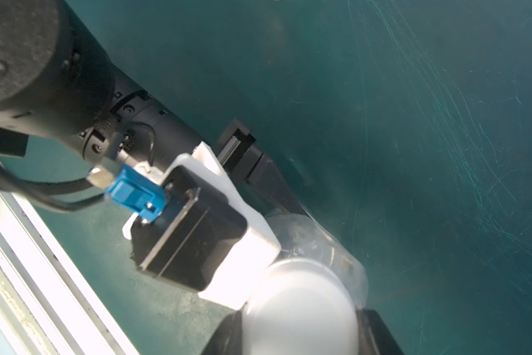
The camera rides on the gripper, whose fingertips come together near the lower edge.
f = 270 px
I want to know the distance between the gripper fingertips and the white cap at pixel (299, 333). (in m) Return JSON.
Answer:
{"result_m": 0.008}
